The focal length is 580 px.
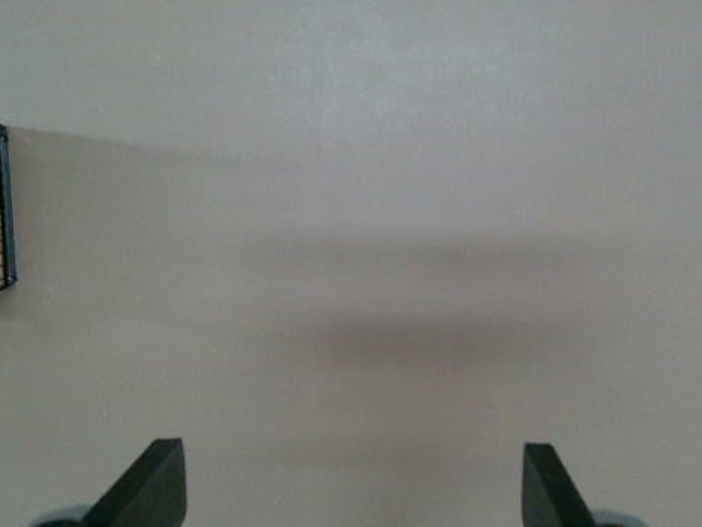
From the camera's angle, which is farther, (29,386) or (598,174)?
(29,386)

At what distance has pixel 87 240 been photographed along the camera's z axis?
59.0 centimetres

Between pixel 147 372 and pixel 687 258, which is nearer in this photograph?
pixel 687 258

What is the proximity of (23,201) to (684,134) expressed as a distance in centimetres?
64.3

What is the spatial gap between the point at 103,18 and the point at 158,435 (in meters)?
0.42

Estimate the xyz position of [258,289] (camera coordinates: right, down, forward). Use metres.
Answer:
(-0.091, 0.026, 0.584)

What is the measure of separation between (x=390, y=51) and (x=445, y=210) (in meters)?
0.16

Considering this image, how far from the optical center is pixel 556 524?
11.5 cm

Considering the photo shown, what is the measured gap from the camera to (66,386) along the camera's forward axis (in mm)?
624

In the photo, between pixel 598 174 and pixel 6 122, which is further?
pixel 6 122

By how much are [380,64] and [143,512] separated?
0.47m

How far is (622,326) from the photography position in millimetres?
556

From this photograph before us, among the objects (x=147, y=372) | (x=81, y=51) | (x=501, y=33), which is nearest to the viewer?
(x=501, y=33)

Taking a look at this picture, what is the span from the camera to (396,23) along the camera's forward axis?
0.52m

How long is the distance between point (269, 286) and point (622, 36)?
1.344 feet

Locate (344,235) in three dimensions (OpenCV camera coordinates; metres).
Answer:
(-0.006, -0.027, 0.565)

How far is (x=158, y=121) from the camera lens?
560 millimetres

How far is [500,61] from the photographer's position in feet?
1.70

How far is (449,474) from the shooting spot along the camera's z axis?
1.984 ft

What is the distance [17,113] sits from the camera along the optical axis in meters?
0.57

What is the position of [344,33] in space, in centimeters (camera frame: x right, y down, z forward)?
(-0.6, -21.2, 52.7)

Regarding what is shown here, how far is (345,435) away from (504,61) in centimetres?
40.4

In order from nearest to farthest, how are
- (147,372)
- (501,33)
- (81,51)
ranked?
(501,33), (81,51), (147,372)
